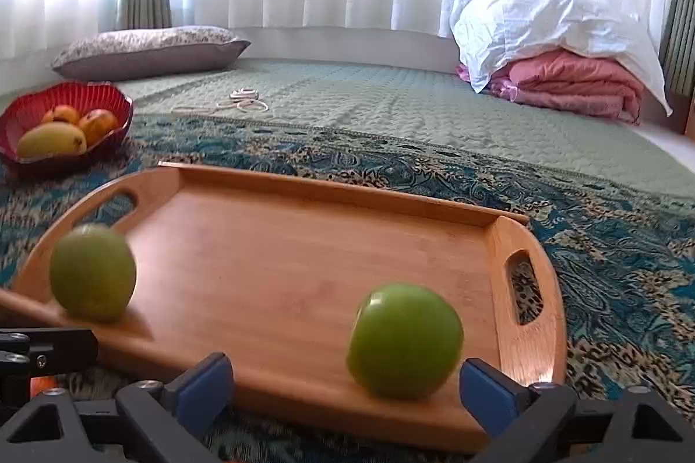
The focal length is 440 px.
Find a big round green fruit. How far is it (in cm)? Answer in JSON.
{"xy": [91, 271], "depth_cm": 21.4}
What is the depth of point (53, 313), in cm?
21.4
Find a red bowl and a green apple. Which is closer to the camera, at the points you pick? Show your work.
Red bowl: at (24, 113), depth ≈ 48.7 cm
Green apple: at (405, 342), depth ≈ 18.8 cm
Compare the depths: 18.8 < 48.7
Closer to the camera: green apple
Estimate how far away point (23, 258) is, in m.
0.293
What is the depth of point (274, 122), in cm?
67.2
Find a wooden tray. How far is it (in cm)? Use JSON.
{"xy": [260, 269], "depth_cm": 31.0}
